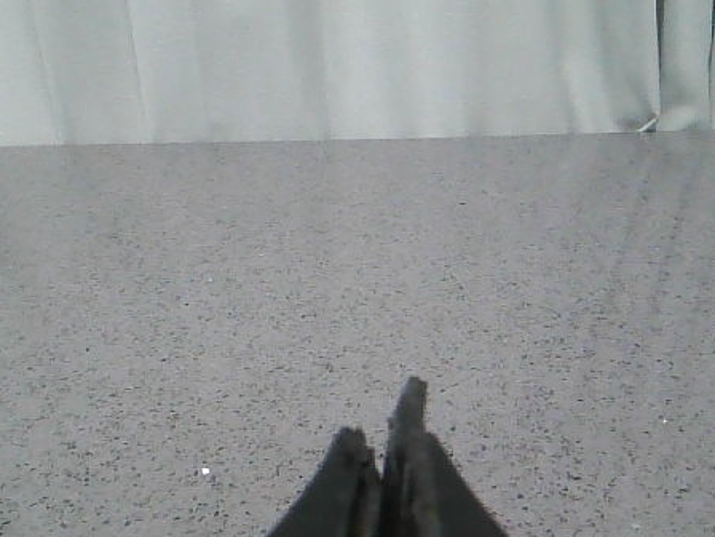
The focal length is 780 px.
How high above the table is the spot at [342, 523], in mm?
about 178 millimetres
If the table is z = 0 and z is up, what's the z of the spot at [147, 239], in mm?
about 0 millimetres
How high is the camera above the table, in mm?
about 243 millimetres
